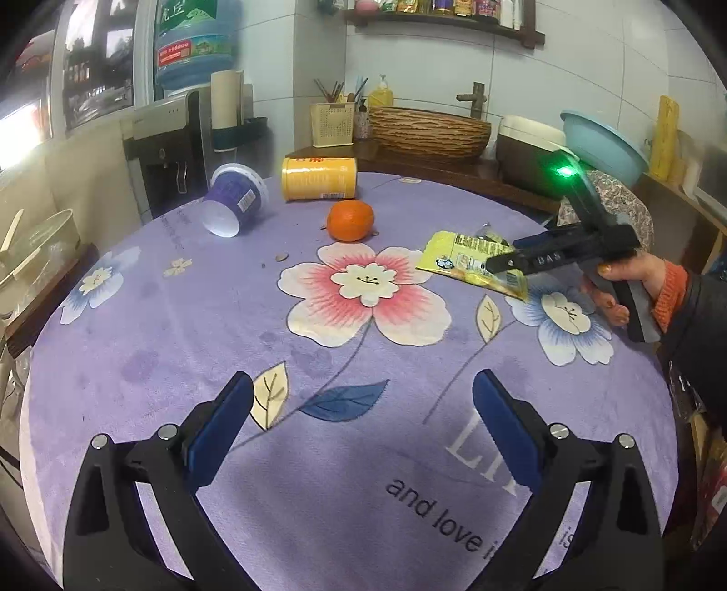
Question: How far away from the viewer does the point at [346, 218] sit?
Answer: approx. 294 mm

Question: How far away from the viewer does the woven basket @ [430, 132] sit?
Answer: approx. 613 mm

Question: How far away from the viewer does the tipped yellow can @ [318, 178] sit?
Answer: approx. 377 mm

